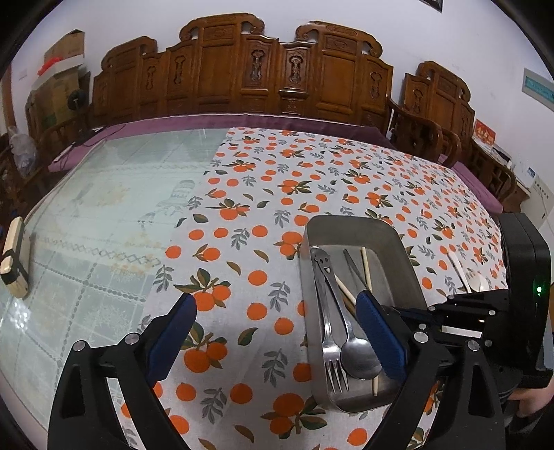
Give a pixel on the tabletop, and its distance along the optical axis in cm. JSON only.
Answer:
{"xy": [104, 215], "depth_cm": 29.7}

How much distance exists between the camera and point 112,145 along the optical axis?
1.675ft

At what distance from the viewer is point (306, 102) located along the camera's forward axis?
3.386 feet

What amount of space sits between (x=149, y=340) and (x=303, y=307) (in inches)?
7.01

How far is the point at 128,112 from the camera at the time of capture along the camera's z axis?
3.309ft

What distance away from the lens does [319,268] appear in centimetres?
25.5

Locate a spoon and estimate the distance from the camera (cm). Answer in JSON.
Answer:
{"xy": [358, 357], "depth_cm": 18.0}

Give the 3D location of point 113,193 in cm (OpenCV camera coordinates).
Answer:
(-33.9, -8.8, 34.1)

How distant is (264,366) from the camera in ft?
0.574

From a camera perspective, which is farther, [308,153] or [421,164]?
[421,164]

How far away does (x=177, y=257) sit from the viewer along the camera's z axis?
0.251 m

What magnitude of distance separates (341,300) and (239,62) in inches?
50.76

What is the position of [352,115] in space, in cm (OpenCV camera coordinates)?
(44.6, -70.4, 105.2)

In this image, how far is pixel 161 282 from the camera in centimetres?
22.3

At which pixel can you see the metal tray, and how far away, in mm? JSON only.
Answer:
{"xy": [398, 242], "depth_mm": 231}

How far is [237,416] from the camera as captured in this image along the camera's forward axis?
0.451 ft

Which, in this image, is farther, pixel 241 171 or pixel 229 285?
pixel 241 171

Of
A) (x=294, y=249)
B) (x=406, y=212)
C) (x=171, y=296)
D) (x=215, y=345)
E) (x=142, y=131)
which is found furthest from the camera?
(x=142, y=131)

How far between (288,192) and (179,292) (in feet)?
0.775

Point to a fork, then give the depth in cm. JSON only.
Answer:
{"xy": [332, 350], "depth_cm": 18.8}

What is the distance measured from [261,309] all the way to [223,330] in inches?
1.85
